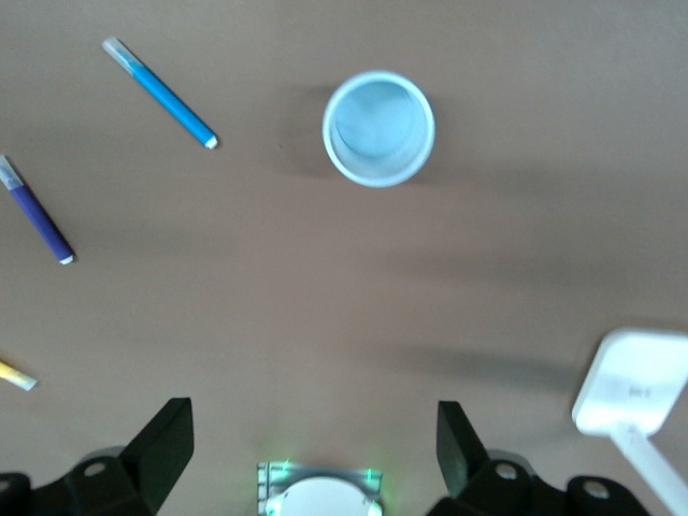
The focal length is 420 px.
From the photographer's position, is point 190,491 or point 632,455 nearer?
point 632,455

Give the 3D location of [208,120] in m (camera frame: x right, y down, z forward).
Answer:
(-0.144, -0.145, 0.432)

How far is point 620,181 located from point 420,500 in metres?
0.560

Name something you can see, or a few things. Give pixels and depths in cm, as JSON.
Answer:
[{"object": "blue cup", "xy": [378, 129], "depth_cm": 42.9}, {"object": "blue marker", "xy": [161, 94], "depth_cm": 41.3}]

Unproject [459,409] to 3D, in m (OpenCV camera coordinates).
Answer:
(0.037, 0.049, 0.136)

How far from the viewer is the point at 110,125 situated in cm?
43.6

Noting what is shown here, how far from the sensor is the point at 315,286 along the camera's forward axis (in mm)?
512

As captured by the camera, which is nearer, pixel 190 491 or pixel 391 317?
pixel 391 317

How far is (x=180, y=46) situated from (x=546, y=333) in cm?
53.4

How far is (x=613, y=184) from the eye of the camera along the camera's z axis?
44.9 cm

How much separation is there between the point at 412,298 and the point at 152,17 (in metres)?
0.405

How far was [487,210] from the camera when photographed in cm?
46.5

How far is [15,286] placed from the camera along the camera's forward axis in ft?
1.718

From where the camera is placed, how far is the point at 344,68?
40.7cm

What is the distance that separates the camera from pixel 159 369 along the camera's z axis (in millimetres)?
575

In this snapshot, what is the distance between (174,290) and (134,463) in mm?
437

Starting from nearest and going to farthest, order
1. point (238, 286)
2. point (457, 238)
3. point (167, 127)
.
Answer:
point (167, 127)
point (457, 238)
point (238, 286)

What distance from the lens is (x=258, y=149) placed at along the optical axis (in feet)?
1.454
